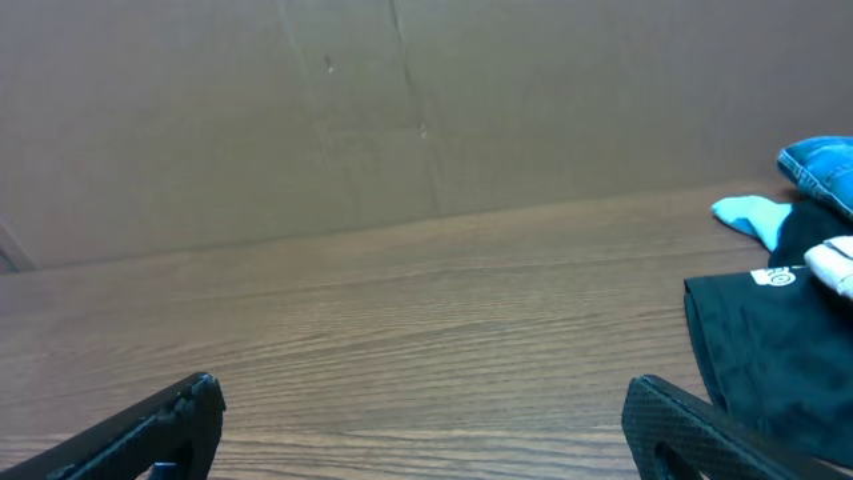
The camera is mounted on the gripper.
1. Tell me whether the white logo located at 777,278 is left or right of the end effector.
right
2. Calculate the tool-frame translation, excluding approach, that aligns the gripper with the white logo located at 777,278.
right by 28.2 cm / down by 9.9 cm
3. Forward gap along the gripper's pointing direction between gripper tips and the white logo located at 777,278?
around 22.8 cm
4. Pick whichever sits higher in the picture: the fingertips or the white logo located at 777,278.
the white logo located at 777,278
